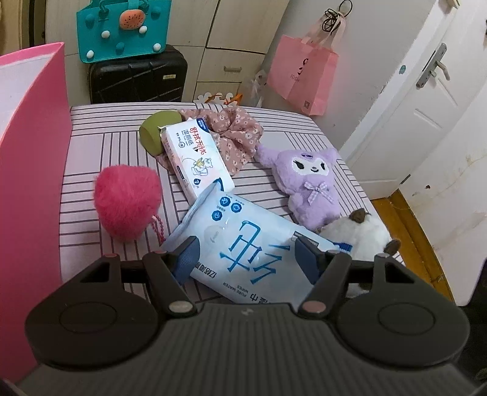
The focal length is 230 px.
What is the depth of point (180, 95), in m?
0.763
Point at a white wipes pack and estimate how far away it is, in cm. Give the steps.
Position in the image: (195, 155)
Edge pixels: (173, 170), (218, 149)
Span in pixels = √((218 − 173)² + (170 − 149)²) = 50 px
Actual span ≈ 4.5 cm
Depth = focal length × actual span ÷ span in pixels = 230 × 4.5 ÷ 50 = 20.7 cm
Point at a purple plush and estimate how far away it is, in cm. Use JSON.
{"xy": [310, 183], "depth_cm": 22.5}
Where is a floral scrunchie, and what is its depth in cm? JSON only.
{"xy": [234, 134], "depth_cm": 22.6}
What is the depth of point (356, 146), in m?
0.777
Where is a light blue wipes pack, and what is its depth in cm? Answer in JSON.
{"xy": [243, 244], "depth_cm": 14.2}
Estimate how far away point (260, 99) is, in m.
1.054
